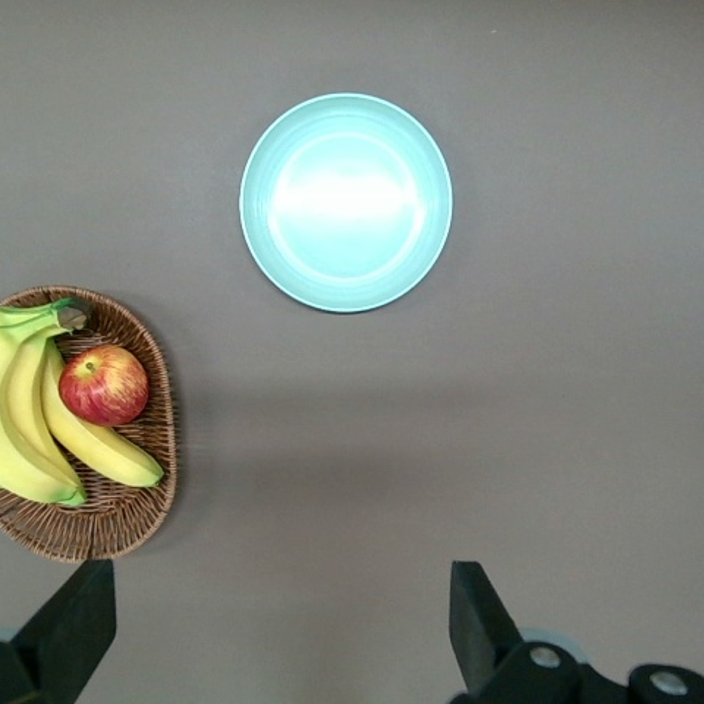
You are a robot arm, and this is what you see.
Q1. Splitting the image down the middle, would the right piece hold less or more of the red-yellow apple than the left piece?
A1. less

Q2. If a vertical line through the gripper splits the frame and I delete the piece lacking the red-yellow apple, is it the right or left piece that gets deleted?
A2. right

